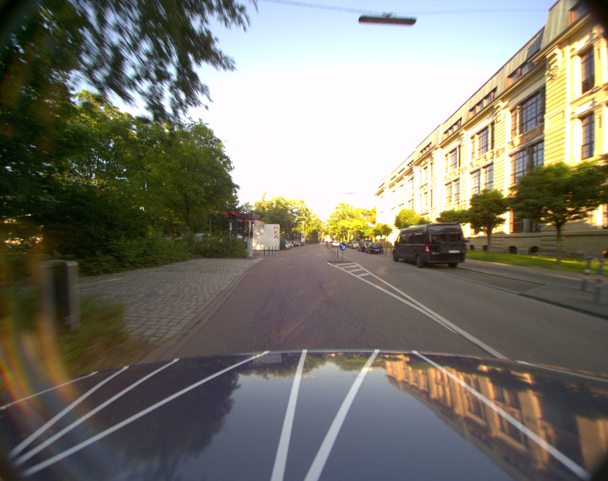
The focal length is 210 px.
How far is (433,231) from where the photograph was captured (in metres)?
11.4

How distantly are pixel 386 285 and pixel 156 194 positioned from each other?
18.4 metres

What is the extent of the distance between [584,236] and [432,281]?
47.0 feet

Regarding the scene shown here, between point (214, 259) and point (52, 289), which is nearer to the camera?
point (52, 289)

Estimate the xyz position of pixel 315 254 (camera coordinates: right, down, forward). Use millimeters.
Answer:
(1306, 1421, 26156)

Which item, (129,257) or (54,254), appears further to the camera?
(129,257)

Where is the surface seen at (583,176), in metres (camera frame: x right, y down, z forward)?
(14.23, -3.36, 10.92)

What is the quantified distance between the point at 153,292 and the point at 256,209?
170 feet

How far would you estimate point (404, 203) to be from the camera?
48.6 m

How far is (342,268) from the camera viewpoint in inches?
517

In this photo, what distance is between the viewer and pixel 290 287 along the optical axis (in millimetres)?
7761

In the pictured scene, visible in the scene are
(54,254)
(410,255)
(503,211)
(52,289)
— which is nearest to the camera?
(52,289)

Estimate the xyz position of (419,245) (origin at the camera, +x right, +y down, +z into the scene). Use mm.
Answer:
(6676, 143, 12430)

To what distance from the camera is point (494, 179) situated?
23246 millimetres

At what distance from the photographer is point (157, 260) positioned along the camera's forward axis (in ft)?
40.1

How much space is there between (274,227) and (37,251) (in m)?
24.2

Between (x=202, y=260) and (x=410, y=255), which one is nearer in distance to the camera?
(x=410, y=255)

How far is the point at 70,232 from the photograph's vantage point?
29.8ft

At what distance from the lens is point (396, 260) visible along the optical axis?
15.9 meters

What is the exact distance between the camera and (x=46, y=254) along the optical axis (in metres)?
8.54

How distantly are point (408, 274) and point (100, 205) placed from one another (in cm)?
1546

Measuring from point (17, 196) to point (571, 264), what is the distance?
2690cm

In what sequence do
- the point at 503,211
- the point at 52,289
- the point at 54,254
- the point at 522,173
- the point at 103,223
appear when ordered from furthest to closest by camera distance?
the point at 522,173
the point at 503,211
the point at 103,223
the point at 54,254
the point at 52,289
